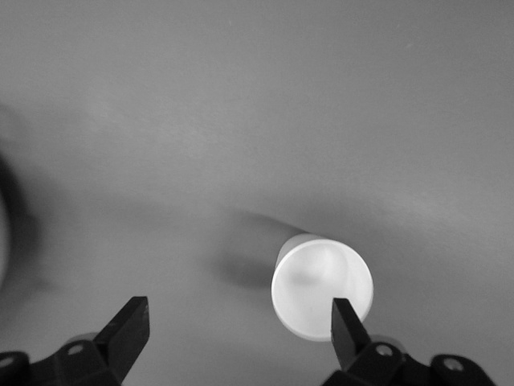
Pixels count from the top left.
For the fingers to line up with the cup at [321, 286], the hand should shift 7 cm to the right.
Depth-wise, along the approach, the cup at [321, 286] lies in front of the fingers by 11 cm.
